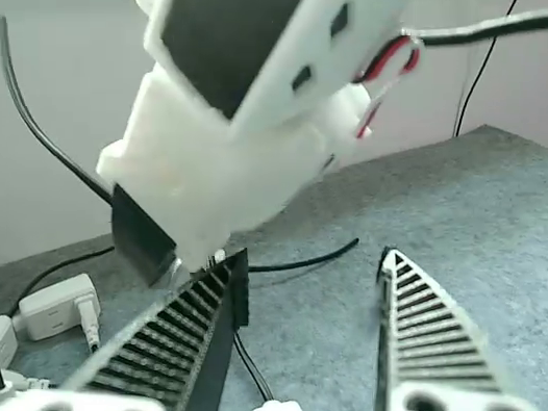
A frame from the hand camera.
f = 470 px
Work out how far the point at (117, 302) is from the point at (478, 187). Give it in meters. 0.421m
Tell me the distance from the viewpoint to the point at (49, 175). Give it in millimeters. 425mm
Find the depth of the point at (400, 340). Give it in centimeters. 9.9cm
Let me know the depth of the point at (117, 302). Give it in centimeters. 38.3cm
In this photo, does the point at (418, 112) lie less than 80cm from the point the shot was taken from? yes
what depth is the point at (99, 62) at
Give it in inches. 16.0in
